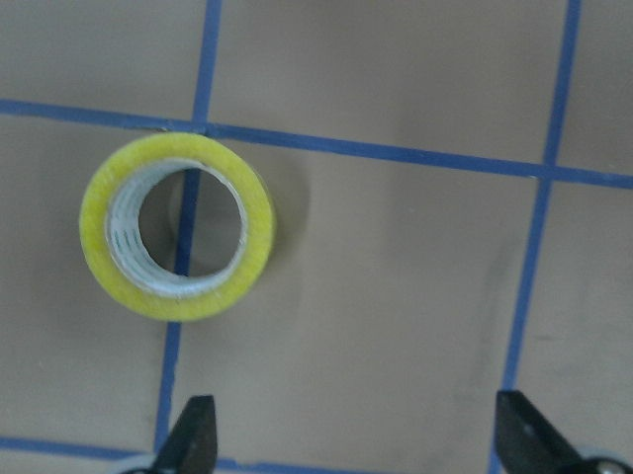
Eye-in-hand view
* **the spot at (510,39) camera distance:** 308mm.
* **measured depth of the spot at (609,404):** 335mm.
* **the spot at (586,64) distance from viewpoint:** 311mm.
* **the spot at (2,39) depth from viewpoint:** 297mm.
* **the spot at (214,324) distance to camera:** 321mm.
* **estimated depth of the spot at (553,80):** 312mm.
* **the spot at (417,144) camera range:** 313mm.
